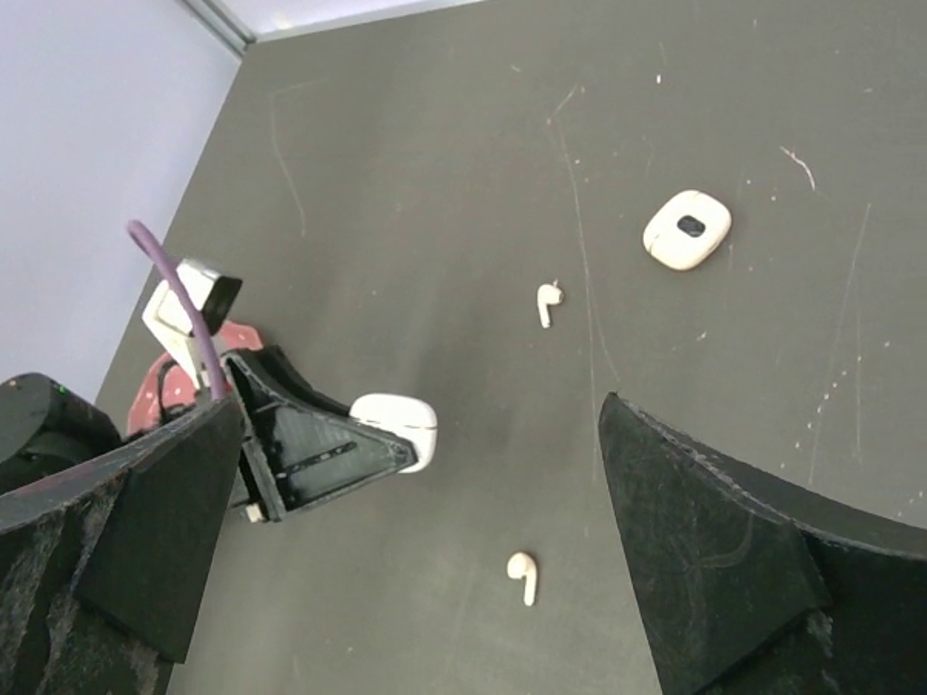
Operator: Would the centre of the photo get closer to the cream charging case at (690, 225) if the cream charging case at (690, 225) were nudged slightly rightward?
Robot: no
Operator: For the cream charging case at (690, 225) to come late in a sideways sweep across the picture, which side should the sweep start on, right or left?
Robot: left
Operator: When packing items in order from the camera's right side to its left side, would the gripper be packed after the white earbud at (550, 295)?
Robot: yes
